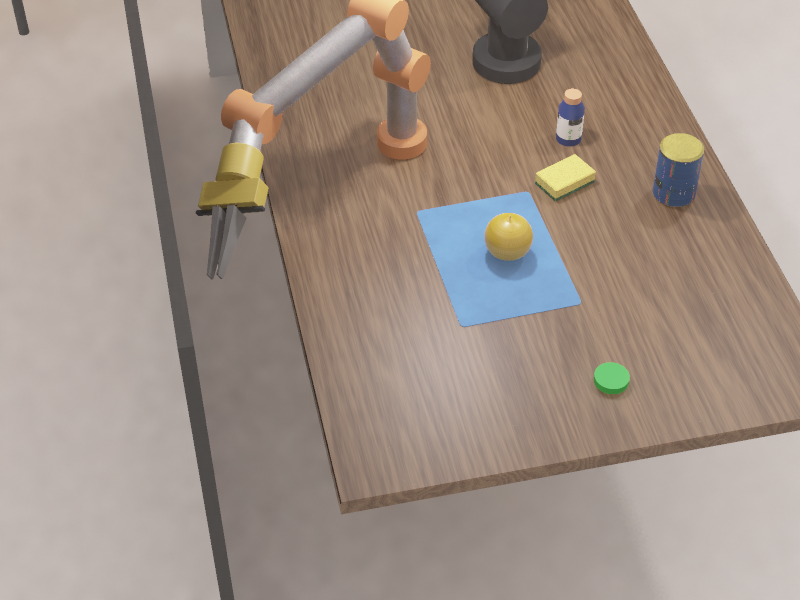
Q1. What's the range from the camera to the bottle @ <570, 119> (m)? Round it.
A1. Somewhere near 2.6 m.

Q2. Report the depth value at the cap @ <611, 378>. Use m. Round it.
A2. About 2.2 m from the camera.

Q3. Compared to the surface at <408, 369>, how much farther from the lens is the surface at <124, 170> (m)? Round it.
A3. 1.3 m behind.

